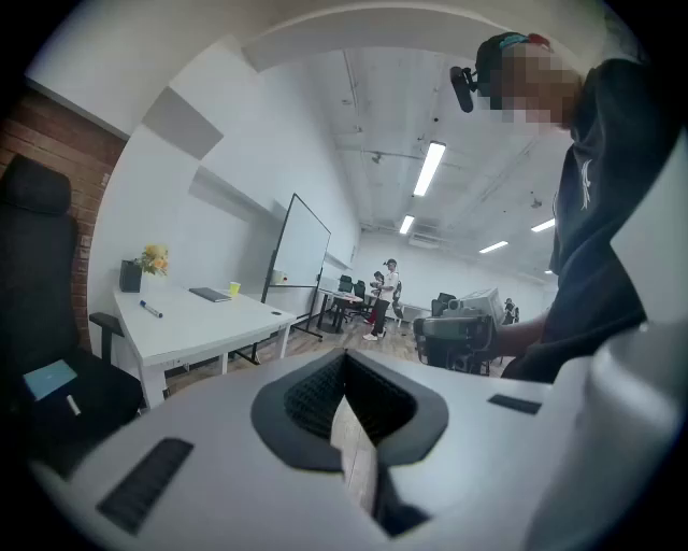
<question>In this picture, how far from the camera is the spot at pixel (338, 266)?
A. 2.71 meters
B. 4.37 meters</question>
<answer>B. 4.37 meters</answer>
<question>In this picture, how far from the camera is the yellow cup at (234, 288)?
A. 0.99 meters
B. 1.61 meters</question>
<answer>A. 0.99 meters</answer>
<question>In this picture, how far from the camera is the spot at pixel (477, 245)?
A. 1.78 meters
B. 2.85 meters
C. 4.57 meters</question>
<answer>C. 4.57 meters</answer>
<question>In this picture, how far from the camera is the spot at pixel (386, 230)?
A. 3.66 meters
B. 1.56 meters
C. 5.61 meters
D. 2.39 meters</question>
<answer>C. 5.61 meters</answer>
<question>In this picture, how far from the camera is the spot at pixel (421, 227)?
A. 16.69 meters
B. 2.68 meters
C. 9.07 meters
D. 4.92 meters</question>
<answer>D. 4.92 meters</answer>
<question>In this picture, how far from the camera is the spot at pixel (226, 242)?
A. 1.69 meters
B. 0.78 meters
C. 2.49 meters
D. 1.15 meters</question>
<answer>D. 1.15 meters</answer>
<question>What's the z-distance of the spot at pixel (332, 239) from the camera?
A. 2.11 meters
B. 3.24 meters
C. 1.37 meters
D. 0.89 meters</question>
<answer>B. 3.24 meters</answer>
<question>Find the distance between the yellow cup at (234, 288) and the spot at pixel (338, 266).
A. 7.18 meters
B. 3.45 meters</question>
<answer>B. 3.45 meters</answer>
